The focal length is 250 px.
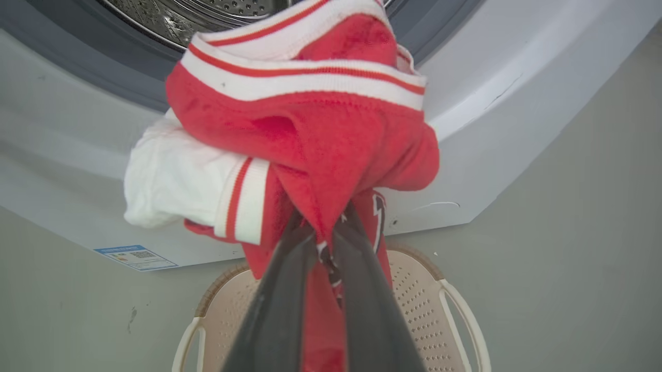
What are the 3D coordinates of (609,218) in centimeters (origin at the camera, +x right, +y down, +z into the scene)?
(58.5, 8.1, 50.5)

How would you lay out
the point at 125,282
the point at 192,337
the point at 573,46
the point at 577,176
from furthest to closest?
the point at 577,176 → the point at 125,282 → the point at 192,337 → the point at 573,46

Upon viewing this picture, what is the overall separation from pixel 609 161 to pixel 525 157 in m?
0.54

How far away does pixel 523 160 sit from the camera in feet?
1.02

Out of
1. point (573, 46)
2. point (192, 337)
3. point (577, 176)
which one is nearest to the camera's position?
point (573, 46)

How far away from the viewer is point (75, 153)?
216mm

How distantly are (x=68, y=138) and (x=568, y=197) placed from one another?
823 millimetres

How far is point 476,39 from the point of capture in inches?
7.64

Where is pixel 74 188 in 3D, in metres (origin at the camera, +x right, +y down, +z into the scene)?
(-0.247, 0.009, 0.238)

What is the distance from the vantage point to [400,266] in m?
0.35

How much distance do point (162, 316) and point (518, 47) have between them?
60.2 cm

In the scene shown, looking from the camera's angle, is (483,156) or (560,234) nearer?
(483,156)

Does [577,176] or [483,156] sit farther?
[577,176]

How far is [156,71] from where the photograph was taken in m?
0.20

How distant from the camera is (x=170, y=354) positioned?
1.298 feet

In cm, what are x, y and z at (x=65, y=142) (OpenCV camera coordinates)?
(-22.8, -3.2, 21.1)

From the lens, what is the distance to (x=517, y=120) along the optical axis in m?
0.24

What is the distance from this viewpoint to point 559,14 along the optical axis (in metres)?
0.18

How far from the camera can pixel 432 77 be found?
8.60 inches

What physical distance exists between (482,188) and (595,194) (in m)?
0.42

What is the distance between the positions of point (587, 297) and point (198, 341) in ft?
2.02

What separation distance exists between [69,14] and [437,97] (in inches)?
11.48

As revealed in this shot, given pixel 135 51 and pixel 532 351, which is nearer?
pixel 135 51
